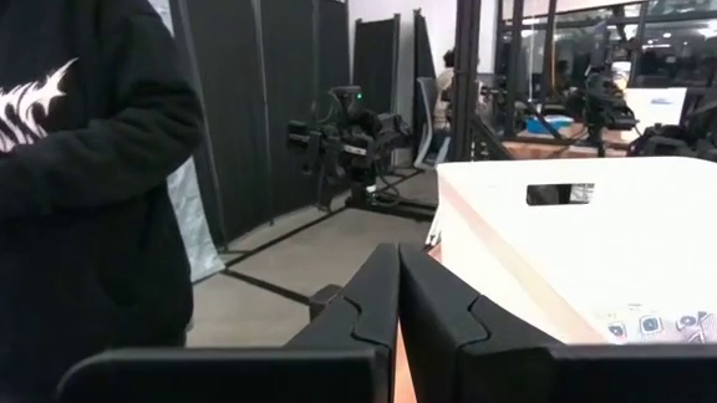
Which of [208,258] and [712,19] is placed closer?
[208,258]

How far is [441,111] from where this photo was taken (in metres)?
2.637

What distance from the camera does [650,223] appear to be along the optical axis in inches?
17.05

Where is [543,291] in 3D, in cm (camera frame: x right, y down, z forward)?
(9.4, 4.6, 20.4)

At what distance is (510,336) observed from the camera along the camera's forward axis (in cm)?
6.1

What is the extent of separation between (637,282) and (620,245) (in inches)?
1.83

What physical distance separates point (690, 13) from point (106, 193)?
14.575 feet

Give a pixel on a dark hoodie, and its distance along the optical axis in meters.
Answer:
[71,162], 0.481 meters

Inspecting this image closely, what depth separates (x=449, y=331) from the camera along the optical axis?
6.7 centimetres

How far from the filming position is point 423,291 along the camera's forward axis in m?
0.082

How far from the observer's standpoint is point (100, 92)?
541 mm

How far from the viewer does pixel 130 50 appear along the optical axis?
54.3 cm

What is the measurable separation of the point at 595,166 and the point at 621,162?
0.092 feet

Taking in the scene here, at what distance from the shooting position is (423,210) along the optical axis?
0.904 meters

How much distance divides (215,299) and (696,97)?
2.087 metres

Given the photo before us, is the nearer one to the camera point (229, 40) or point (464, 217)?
point (464, 217)

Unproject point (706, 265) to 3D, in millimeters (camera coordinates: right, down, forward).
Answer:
(354, 65, 404)

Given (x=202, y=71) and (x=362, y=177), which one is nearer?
(x=362, y=177)
